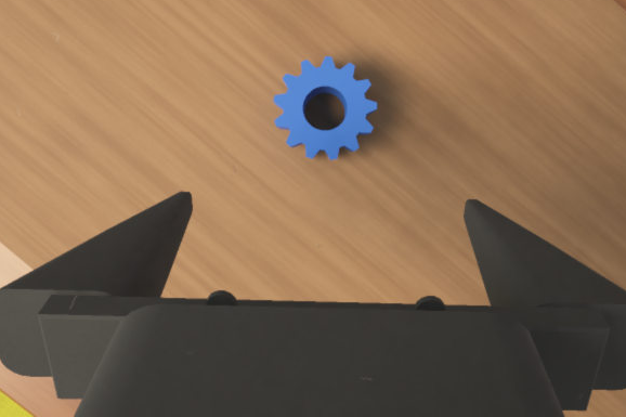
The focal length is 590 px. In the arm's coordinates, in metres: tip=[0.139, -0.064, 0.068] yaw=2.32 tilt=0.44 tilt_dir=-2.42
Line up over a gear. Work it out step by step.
Gear: pixel (331, 86)
Spot straight below the gripper: (326, 190)
Gap right in the image ≈ 0.001 m
Gap up in the image ≈ 0.036 m
Image right, in the arm's axes = (cos(yaw), sin(yaw)) = (cos(2.32), sin(2.32)) = (-0.681, 0.732)
Image up, in the arm's axes = (-sin(yaw), cos(yaw)) = (-0.732, -0.681)
Move = gap right · image right + gap up · image up = 0.001 · (-0.681, 0.732) + 0.036 · (-0.732, -0.681) = (-0.027, -0.024) m
Target = tip + move = (0.139, -0.064) + (-0.027, -0.024) = (0.112, -0.088) m
Distance to move = √((-0.027)² + (-0.024)²) = 0.036 m
Lined up already (within 0.02 m)? 0.036 ≥ 0.02, so no
